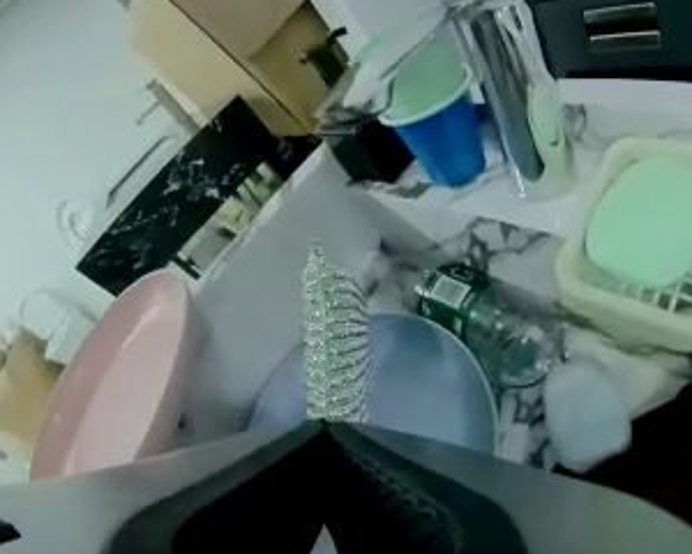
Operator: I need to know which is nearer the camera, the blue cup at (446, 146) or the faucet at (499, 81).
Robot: It's the faucet.
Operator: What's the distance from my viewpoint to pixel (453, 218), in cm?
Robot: 26.7 centimetres.
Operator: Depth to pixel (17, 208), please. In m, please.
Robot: That's 2.040 metres.
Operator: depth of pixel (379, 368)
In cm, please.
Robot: 34.9 centimetres.
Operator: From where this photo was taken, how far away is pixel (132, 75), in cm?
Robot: It's about 222.4 centimetres away.
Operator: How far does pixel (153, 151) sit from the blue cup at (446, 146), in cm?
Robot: About 127.6 centimetres.
